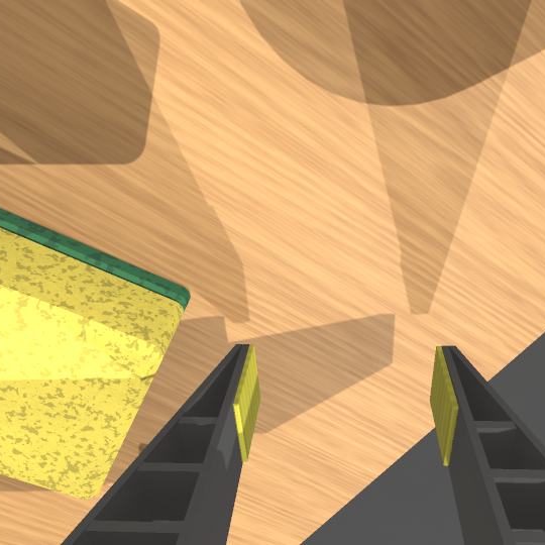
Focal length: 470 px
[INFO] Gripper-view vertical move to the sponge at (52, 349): up
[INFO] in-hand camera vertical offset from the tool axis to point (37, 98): up 6.0 centimeters
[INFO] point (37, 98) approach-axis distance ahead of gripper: 1.5 centimeters
